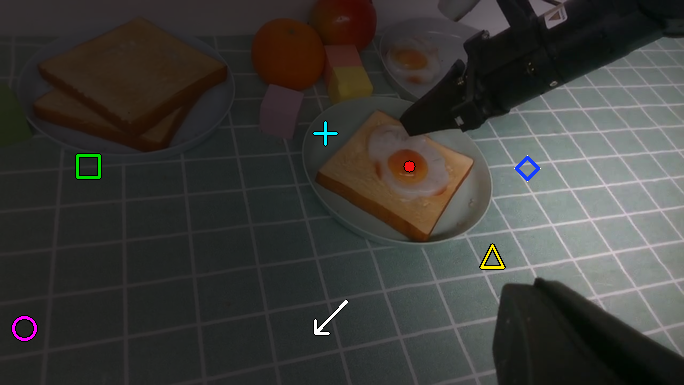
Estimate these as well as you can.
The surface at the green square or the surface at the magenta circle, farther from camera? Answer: surface at the green square
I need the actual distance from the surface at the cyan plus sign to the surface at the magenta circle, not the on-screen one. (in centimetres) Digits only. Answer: 30.6
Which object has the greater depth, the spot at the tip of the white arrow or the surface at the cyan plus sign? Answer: surface at the cyan plus sign
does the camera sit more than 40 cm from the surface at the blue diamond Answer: Yes.
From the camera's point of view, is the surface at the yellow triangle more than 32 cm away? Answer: Yes.
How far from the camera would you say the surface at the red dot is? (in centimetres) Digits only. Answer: 44.7
